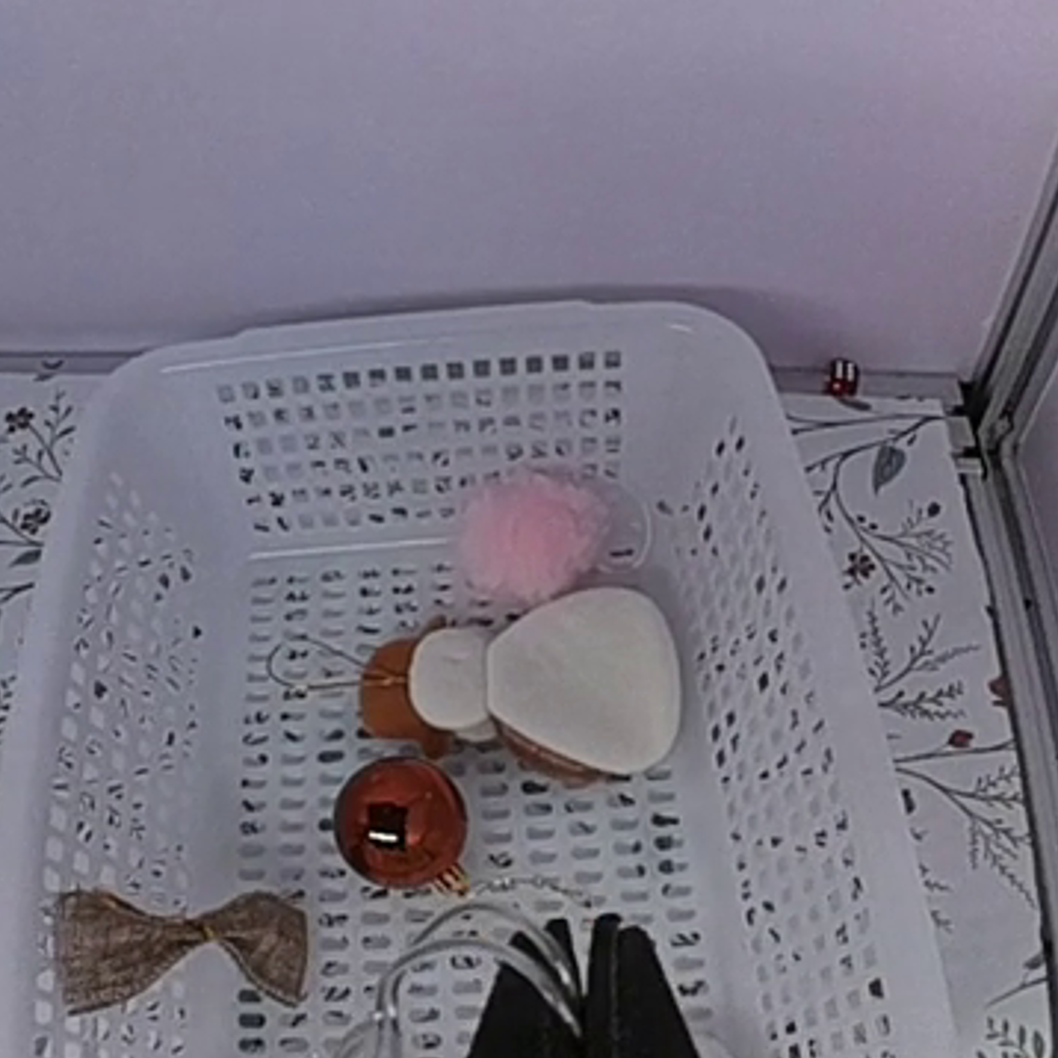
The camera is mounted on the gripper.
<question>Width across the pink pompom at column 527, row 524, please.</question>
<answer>Approximately 5.6 cm.</answer>
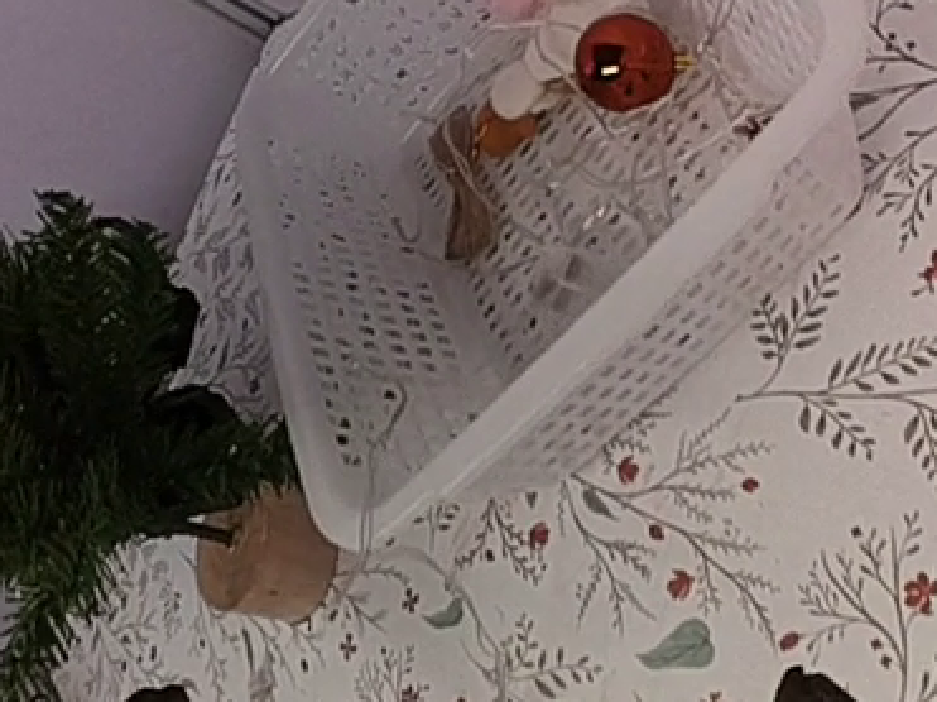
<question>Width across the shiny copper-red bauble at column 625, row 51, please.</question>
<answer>Approximately 4.6 cm.</answer>
